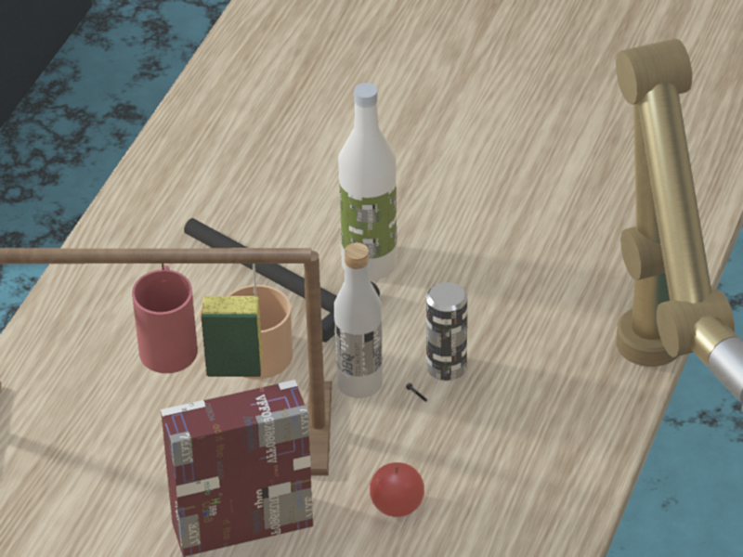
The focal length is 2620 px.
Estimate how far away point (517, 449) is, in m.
3.321
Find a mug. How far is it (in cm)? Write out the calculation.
Pixel: (164, 320)
Opposite edges: (159, 269), (171, 372)
Span in the image = sqrt((171 - 159)^2 + (372 - 269)^2) = 104 px
True span ≈ 12.9 cm
Distance = focal length * true span / span in the image = 2620 * 12.9 / 104 = 325.0 cm
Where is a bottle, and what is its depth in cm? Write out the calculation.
Pixel: (369, 187)
Opposite edges: (339, 182), (395, 180)
Span in the image = sqrt((395 - 339)^2 + (182 - 180)^2) = 56 px
True span ≈ 7.5 cm
Distance = focal length * true span / span in the image = 2620 * 7.5 / 56 = 350.9 cm
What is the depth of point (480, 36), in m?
3.950
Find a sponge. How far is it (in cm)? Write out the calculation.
Pixel: (231, 336)
Opposite edges: (202, 336), (260, 336)
Span in the image = 260 - 202 = 58 px
True span ≈ 7.0 cm
Distance = focal length * true span / span in the image = 2620 * 7.0 / 58 = 316.2 cm
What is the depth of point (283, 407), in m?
3.099
